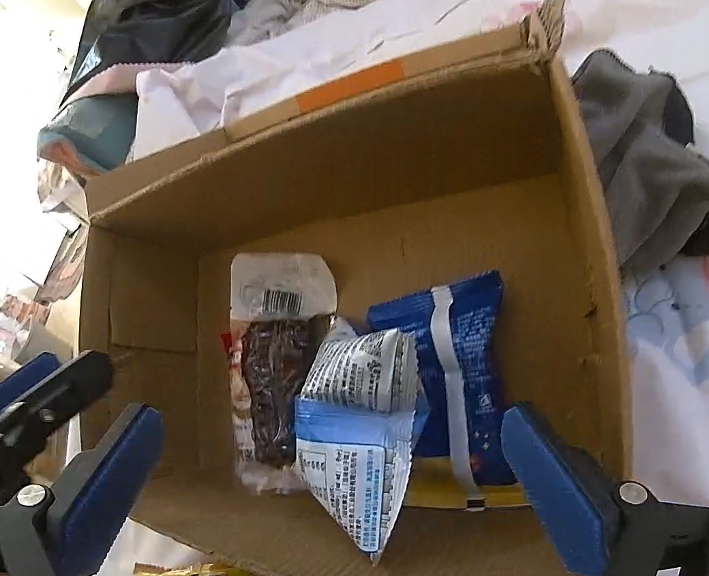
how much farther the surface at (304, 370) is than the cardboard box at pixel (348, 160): 5.8 cm.
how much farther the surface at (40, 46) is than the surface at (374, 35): 152.3 cm.
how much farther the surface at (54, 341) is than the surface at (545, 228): 122.0 cm.
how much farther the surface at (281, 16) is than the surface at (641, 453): 71.6 cm.
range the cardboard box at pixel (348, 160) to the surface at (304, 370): 12.7 cm.
